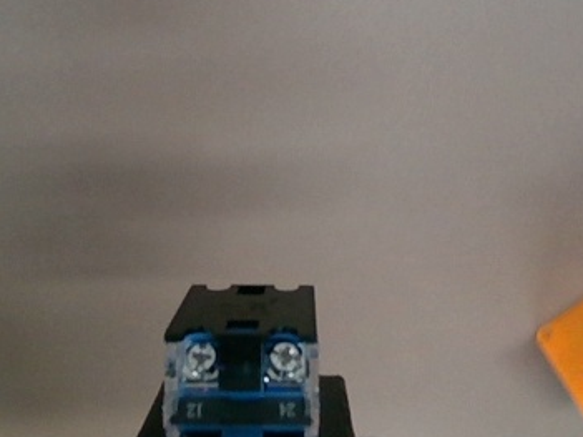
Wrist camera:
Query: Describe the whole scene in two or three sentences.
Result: A black and blue electrical part with two metal screws and printed numbers sits at the bottom of the view. An orange object is partly visible at the right edge. The rest of the view is a plain greyish surface.
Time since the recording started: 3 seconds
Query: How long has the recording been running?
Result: 3 seconds
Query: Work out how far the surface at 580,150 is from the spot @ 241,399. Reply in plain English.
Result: Around 11.7 in.
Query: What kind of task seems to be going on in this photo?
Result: Handling an electrical component
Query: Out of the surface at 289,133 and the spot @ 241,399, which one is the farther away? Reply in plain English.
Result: The surface at 289,133 is further.
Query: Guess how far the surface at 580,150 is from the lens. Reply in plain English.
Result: Approximately 14.0 in.
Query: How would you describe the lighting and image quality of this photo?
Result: The image is dim and slightly soft, with faint blurry shadows on the background.
